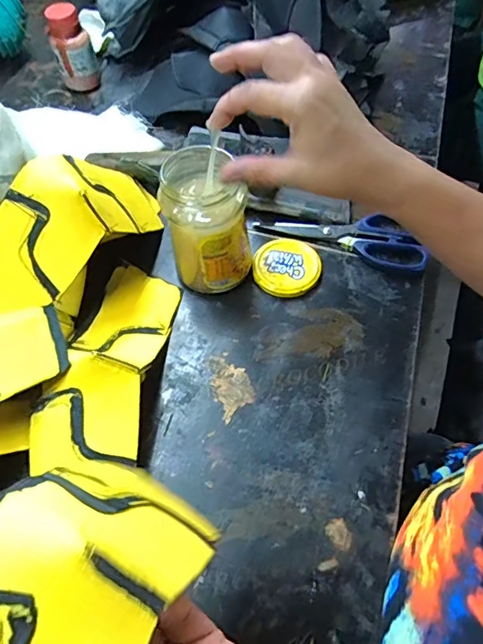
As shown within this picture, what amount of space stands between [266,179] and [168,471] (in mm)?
249

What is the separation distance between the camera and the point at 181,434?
0.42 m

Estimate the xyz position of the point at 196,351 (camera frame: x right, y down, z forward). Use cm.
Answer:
(-4.2, 2.7, 46.1)

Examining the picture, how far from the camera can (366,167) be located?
0.33 m

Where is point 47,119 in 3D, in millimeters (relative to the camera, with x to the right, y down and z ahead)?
(-250, -264, 626)

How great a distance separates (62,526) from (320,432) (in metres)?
0.26

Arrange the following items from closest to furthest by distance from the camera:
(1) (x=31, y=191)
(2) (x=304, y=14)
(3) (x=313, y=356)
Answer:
(1) (x=31, y=191), (3) (x=313, y=356), (2) (x=304, y=14)

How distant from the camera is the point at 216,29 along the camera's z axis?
56.9 cm

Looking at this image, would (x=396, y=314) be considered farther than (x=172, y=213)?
Yes

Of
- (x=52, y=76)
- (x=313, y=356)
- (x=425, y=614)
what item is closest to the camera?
(x=425, y=614)

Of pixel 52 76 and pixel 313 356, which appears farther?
pixel 52 76

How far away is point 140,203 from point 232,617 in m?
0.40

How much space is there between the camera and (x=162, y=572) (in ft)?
0.69

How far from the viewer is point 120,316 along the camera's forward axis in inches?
18.66

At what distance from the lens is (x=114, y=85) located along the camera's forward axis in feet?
2.13

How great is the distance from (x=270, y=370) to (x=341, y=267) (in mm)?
144

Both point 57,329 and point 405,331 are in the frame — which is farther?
point 405,331

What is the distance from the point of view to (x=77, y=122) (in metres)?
0.62

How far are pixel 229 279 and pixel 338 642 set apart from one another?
1.017ft

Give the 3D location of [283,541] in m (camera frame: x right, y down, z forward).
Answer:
(0.033, 0.170, 0.371)

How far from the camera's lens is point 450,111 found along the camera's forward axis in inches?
32.74

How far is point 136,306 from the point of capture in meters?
0.48

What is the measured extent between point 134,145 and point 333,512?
0.49 meters
